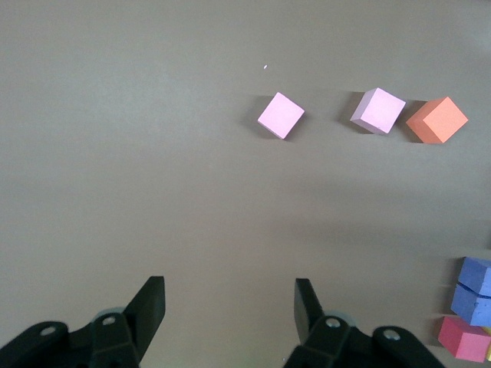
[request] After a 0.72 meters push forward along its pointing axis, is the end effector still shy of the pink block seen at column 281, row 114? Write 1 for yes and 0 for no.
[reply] 0
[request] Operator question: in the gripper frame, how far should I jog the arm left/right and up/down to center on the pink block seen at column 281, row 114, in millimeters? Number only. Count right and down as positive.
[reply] (+71, -161)
